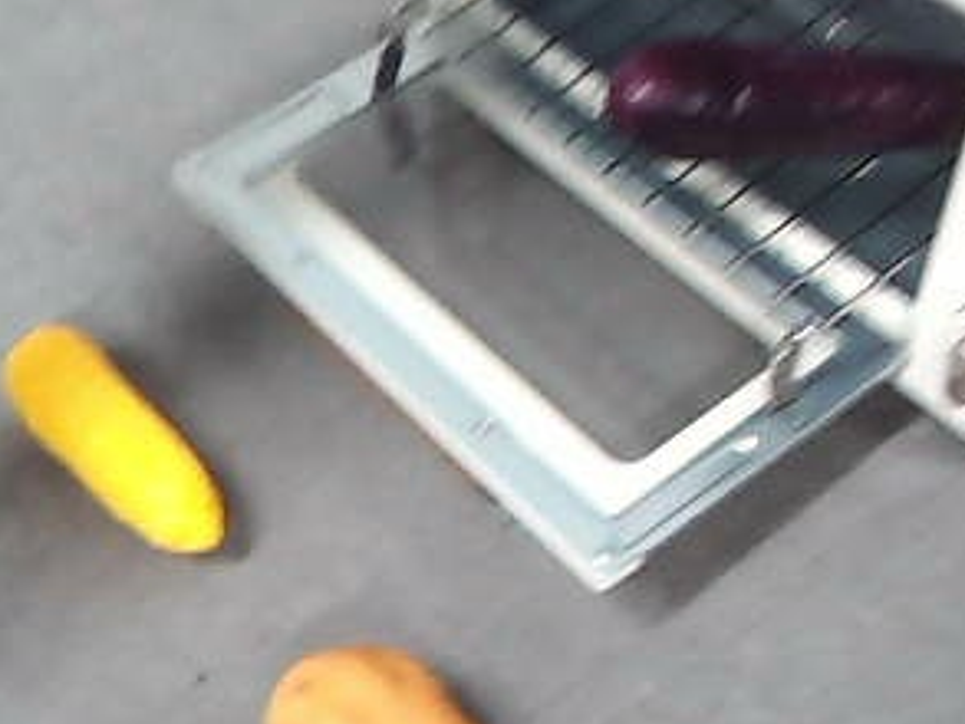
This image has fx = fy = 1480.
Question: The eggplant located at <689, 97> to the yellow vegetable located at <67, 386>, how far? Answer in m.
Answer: about 0.279 metres

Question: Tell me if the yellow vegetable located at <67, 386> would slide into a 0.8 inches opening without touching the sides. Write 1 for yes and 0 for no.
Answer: 0

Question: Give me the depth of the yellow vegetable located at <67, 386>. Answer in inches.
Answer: about 25.0 inches

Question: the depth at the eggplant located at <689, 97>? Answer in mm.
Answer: about 552 millimetres

